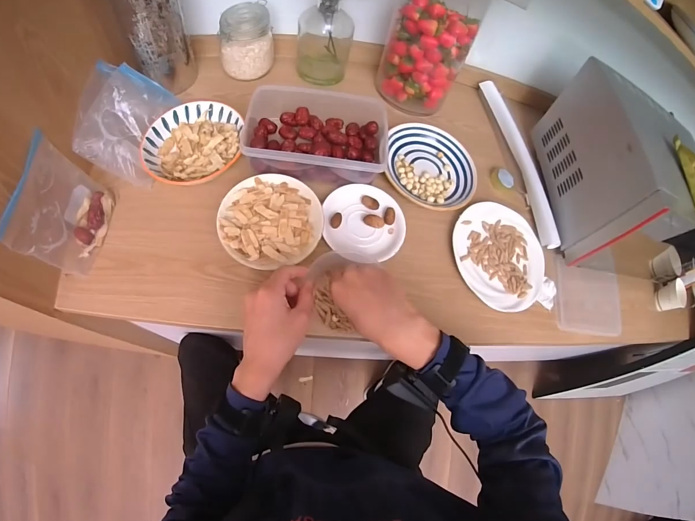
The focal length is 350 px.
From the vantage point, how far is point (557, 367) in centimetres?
129.4

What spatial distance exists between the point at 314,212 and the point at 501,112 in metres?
0.474

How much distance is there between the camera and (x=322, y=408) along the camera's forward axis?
3.888ft

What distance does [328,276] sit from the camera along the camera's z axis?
49.9 centimetres

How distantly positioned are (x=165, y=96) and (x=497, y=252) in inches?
24.55

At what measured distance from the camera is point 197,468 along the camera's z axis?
328 millimetres

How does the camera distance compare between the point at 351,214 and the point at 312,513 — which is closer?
the point at 312,513

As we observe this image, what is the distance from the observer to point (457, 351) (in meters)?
0.366

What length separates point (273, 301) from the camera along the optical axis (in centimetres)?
37.4

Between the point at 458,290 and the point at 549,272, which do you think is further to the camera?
the point at 549,272

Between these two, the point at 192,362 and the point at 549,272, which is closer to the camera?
the point at 549,272

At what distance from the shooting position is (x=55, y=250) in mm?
393

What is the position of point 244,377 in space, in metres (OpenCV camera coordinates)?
(-0.111, 0.130, 0.362)

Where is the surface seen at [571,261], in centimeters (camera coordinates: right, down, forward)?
(42.2, -0.7, 56.1)

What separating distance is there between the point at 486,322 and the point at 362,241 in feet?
0.748

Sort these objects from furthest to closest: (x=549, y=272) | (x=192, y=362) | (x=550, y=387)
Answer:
(x=550, y=387)
(x=192, y=362)
(x=549, y=272)

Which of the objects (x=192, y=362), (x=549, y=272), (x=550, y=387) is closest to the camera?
(x=549, y=272)

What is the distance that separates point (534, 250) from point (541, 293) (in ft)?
0.248

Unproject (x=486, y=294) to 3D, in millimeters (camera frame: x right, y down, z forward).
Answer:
(222, 50, 527)

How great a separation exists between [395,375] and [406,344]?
0.179 feet

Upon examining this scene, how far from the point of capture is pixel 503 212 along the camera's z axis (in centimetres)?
58.5

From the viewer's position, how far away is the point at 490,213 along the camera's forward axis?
22.93 inches

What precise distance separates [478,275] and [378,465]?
32.5cm
